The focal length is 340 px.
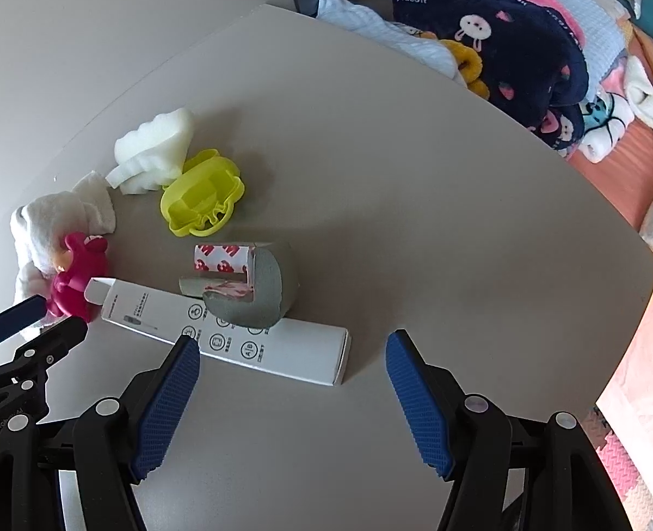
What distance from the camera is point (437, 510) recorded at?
0.130 meters

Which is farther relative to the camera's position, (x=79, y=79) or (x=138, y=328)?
(x=79, y=79)

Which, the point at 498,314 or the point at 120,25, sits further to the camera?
the point at 120,25

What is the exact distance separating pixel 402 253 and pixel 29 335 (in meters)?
0.293

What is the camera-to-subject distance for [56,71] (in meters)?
0.222

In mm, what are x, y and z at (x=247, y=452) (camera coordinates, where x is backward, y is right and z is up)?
(-154, -39, -100)

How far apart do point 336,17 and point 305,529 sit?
1.729ft

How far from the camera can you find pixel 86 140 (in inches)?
10.98

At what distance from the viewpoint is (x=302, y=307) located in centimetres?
17.9

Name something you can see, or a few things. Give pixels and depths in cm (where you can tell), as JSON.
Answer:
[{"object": "carton", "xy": [228, 329]}, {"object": "pink toy", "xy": [75, 280], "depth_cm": 17.8}]

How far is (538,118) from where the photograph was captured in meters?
0.317

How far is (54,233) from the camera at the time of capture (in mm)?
176

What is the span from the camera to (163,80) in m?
0.290

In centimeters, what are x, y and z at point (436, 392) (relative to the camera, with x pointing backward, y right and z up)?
(-8.4, 3.1, -3.5)

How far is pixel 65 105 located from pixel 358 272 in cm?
36.5

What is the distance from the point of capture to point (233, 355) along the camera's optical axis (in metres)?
0.148

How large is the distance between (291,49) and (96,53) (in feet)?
0.714
